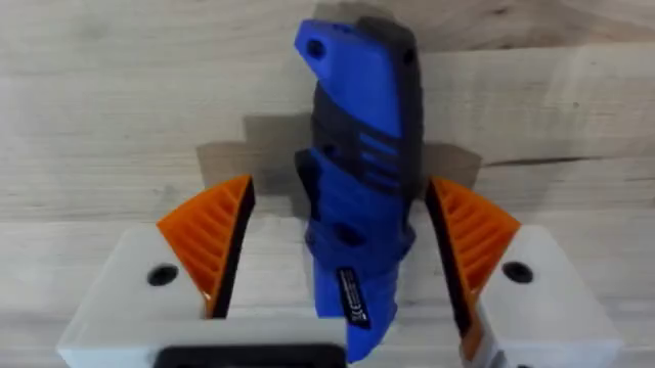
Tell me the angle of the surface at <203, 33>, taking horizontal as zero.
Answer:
0 degrees
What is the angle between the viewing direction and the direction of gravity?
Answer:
35 degrees
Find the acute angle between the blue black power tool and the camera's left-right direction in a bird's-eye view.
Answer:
85 degrees
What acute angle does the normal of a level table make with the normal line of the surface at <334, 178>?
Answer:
21 degrees
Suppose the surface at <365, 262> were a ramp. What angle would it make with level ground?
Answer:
9 degrees
